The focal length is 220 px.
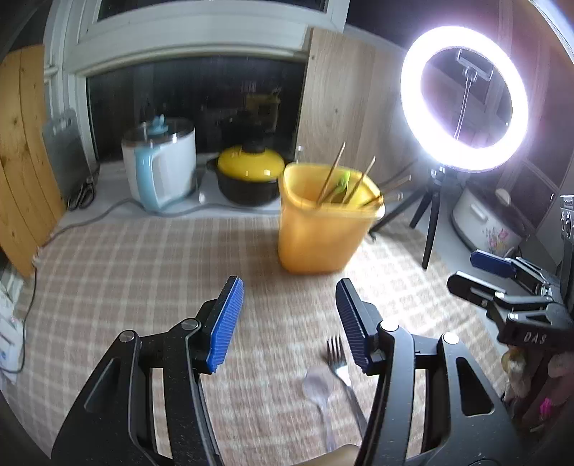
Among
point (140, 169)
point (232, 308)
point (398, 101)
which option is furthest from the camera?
point (398, 101)

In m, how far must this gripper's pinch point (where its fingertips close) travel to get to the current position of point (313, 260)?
0.205

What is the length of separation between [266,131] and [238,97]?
0.128m

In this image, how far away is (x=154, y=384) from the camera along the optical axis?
0.583ft

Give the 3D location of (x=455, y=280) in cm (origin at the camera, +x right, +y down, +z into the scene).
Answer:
(12.9, 4.2, 13.2)

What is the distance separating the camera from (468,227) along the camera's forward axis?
470 millimetres

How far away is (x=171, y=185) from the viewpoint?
400 mm

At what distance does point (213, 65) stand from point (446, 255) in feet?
2.477

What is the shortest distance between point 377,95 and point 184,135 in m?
0.476

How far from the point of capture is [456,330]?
28.7cm

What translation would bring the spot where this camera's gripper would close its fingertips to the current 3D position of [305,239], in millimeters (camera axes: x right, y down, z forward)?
(23, -17, 164)

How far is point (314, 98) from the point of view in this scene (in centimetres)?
45.1

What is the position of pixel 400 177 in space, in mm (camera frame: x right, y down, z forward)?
(365, -160, 643)

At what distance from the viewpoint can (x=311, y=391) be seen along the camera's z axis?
8.35 inches

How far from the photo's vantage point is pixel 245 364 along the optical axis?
0.230 meters

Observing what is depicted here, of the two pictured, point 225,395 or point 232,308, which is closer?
point 232,308

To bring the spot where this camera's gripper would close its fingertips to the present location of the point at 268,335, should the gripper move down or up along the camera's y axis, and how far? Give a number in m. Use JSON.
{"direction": "down", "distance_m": 0.109}

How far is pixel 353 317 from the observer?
8.5cm

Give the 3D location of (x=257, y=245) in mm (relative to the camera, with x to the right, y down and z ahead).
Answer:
(-54, 33, 387)

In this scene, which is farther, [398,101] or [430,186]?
[398,101]

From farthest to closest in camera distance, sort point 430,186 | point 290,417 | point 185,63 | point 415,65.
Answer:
point 185,63 > point 430,186 > point 415,65 > point 290,417

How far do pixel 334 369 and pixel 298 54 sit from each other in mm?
623

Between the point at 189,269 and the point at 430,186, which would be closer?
the point at 189,269

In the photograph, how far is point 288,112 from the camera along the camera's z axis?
56.1 cm

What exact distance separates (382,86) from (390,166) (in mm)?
247

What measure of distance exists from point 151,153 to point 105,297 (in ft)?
0.838

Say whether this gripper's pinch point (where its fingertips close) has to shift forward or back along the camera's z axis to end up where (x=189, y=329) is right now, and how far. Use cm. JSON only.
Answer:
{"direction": "back", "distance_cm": 6.0}
